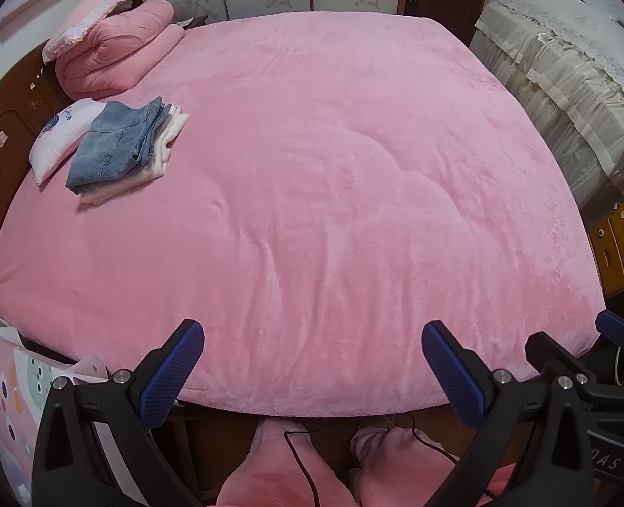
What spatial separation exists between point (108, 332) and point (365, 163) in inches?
24.19

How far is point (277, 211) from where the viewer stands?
1.496 ft

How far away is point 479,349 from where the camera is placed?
341 mm

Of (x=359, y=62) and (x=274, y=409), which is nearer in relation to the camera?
(x=274, y=409)

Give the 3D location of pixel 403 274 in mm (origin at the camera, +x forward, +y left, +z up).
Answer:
(400, -147, -34)

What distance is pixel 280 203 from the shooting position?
0.462 m

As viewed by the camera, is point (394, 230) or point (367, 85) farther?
point (367, 85)

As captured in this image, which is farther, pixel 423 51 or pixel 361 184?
pixel 423 51

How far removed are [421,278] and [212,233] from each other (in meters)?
0.369

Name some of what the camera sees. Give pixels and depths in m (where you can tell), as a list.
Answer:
- big pink plush bed cover [329,195]: 0.464 m
- white printed pillow [62,134]
- rolled pink quilt [117,47]

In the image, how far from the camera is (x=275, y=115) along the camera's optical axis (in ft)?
1.898

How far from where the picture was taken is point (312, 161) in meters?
0.503

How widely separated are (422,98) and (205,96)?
64.1cm

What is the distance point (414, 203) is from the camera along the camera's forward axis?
1.481ft

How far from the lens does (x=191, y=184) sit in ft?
1.633

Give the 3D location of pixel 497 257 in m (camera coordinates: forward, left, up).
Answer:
(0.408, -0.356, -0.011)

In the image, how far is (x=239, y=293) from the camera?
1.325ft

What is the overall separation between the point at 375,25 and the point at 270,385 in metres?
1.395
